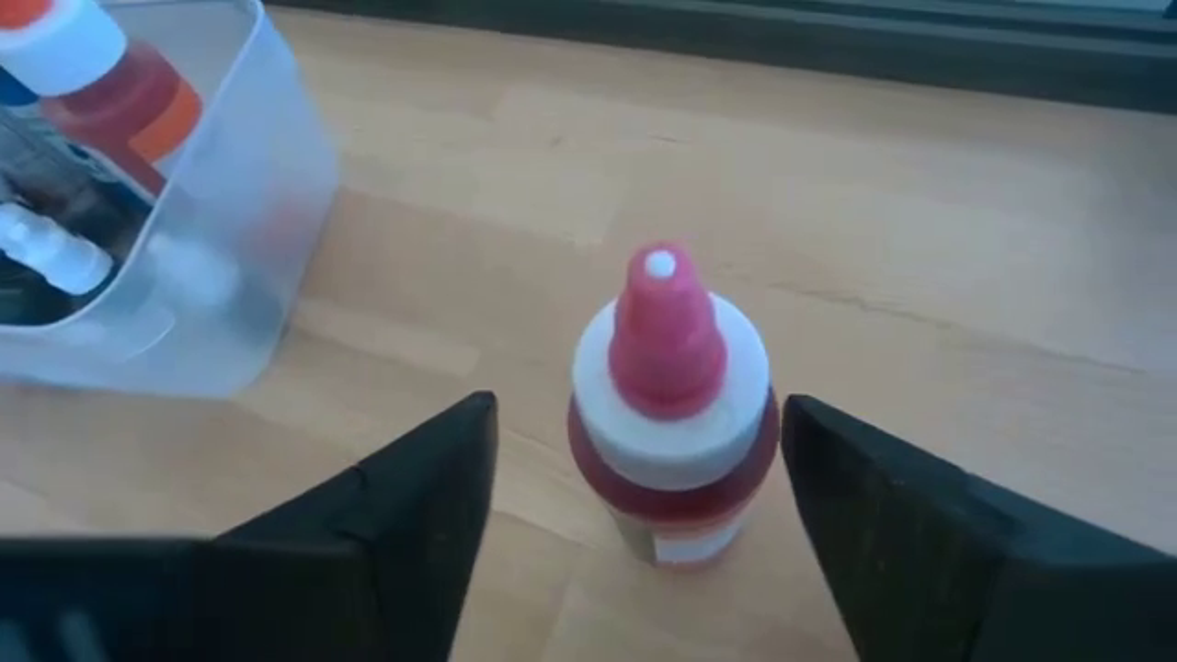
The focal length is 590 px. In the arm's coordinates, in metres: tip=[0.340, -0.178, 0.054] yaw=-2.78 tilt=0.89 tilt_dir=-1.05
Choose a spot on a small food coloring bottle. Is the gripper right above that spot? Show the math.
Small food coloring bottle: at (670, 414)
Where the gripper would land: (644, 429)
Gap right in the picture ≈ 0.007 m
Gap up in the picture ≈ -0.009 m (as if seen from straight overhead; perspective puts the point's pixel above the landing spot)
Picture right, in the arm's axes = (cos(yaw), sin(yaw)) = (cos(-2.78), sin(-2.78)) = (-0.935, -0.354)
Picture up, in the arm's axes = (-sin(yaw), cos(yaw)) = (0.354, -0.935)
Move = gap right * picture right + gap up * picture up = 0.007 * (-0.935, -0.354) + (-0.009) * (0.354, -0.935) = (-0.010, 0.006) m
Target = tip + move = (0.340, -0.178) + (-0.010, 0.006) = (0.330, -0.172) m
Length of the move = sqrt((-0.010)^2 + 0.006^2) = 0.012 m
Lined up (within 0.02 m)? 0.012 < 0.02, so yes
